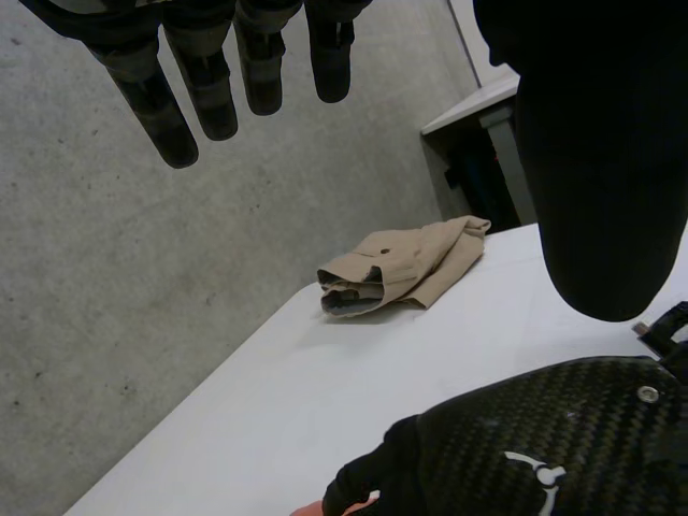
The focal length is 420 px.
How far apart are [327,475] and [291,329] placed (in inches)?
15.38

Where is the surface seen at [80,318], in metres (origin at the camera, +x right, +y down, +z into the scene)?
(-0.384, 0.083, 0.607)

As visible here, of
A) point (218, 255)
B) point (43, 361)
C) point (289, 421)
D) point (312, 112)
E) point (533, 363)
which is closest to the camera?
point (533, 363)

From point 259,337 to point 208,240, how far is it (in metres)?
0.210

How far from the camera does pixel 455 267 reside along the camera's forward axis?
0.609 m

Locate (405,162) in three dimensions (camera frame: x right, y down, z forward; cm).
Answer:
(22.1, -36.0, 153.8)

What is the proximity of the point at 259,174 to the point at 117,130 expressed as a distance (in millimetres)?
311

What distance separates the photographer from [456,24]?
2346 mm

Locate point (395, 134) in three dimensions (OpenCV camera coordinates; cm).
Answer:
(18.0, -45.8, 152.3)

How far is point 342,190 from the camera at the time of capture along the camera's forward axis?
119.0cm

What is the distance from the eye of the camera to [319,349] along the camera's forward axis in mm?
617

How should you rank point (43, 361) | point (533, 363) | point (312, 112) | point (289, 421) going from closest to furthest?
point (533, 363)
point (289, 421)
point (43, 361)
point (312, 112)

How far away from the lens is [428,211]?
5.276ft

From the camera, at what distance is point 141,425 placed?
64.2cm

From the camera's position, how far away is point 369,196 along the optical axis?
1.298m

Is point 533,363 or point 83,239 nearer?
point 533,363

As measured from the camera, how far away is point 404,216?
1.446 m

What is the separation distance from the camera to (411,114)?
167.0 cm

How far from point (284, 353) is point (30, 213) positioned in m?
0.414

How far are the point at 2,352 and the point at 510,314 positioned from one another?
62.5 cm

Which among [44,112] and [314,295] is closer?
[44,112]

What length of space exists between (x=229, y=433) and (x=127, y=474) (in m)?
0.164

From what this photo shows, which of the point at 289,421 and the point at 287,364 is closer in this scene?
the point at 289,421
